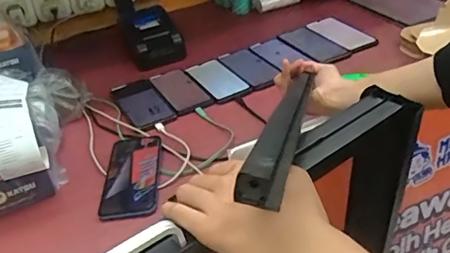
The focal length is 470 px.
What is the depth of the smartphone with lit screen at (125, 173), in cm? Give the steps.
Edge pixels: (130, 137), (130, 217)
Actual span across the line of sight ≈ 11.9 cm
Span in the image = 217 - 137 = 80 px
Depth = focal length · actual span / span in the image = 470 · 11.9 / 80 = 69.9 cm
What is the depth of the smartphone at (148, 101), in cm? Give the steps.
Edge pixels: (111, 89), (176, 116)
Actual span across the line of sight ≈ 13.2 cm
Span in the image = √((176 - 111)² + (116 - 89)²) = 70 px
Depth = focal length · actual span / span in the image = 470 · 13.2 / 70 = 88.6 cm
